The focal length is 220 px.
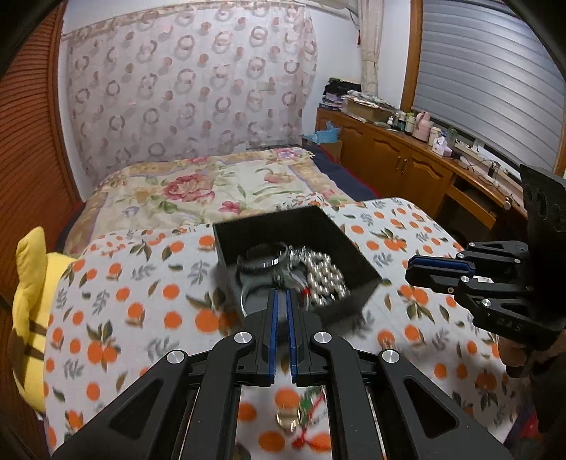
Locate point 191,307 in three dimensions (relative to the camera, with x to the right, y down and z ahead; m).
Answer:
(-0.096, 0.069, 0.206)

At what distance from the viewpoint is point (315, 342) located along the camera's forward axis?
7.7 centimetres

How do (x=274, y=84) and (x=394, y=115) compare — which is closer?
(x=394, y=115)

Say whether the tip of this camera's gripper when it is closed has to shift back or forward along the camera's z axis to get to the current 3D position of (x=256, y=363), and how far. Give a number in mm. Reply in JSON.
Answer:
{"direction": "back", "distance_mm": 60}

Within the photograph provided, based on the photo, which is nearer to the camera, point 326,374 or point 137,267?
point 326,374

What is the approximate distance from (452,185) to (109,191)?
1.903 meters

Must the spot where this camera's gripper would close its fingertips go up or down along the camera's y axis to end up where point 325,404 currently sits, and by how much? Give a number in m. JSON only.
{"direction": "down", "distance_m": 0.105}

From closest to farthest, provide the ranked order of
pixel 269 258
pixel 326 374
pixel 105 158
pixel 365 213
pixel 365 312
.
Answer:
1. pixel 326 374
2. pixel 365 312
3. pixel 269 258
4. pixel 365 213
5. pixel 105 158

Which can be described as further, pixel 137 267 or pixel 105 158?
pixel 105 158

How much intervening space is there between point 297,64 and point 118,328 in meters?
2.229

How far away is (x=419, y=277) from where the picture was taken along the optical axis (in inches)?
5.57

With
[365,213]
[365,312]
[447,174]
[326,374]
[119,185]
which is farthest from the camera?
[447,174]

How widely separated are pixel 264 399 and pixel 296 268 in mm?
147

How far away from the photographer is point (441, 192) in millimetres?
1062

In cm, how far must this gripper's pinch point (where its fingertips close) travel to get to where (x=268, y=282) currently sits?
9.8

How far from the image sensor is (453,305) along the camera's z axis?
22.4 cm

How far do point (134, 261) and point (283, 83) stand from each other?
2048 millimetres

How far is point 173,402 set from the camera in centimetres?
4.6

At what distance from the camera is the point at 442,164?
3.285 ft

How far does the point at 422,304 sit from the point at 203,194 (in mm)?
903

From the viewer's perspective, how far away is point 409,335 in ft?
0.641

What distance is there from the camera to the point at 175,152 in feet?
5.551

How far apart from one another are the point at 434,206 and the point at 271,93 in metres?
1.654

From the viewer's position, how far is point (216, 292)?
0.737 ft

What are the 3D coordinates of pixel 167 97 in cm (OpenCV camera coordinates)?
(-96.2, -120.0, 133.3)

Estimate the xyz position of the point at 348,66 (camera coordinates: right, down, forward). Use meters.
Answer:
(0.700, -1.864, 1.689)

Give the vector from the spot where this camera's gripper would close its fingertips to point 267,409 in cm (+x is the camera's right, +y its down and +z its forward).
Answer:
(-1.2, 10.4, 0.9)
